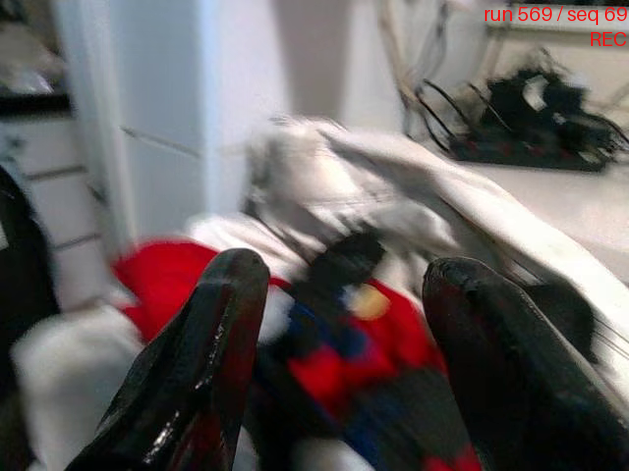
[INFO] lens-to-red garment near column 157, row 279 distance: 20 centimetres
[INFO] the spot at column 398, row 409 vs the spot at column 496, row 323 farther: The spot at column 398, row 409
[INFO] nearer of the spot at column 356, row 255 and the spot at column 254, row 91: The spot at column 356, row 255
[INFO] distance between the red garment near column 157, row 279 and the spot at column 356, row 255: 12 centimetres
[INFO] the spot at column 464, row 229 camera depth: 25 centimetres
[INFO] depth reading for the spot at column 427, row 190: 27 centimetres
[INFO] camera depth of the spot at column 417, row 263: 28 centimetres
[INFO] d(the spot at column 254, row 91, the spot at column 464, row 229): 22 centimetres
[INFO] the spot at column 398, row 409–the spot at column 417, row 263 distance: 13 centimetres
